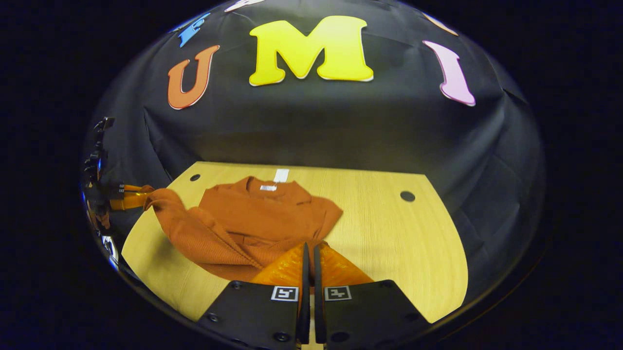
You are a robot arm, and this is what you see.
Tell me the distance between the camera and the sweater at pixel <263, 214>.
~392mm
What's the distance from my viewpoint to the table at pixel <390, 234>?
~340mm
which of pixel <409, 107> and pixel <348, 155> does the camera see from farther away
pixel <348, 155>
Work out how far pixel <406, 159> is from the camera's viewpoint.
~503mm
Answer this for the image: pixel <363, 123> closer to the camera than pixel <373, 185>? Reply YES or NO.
YES
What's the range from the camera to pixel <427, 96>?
~312mm
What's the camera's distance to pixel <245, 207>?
~407mm
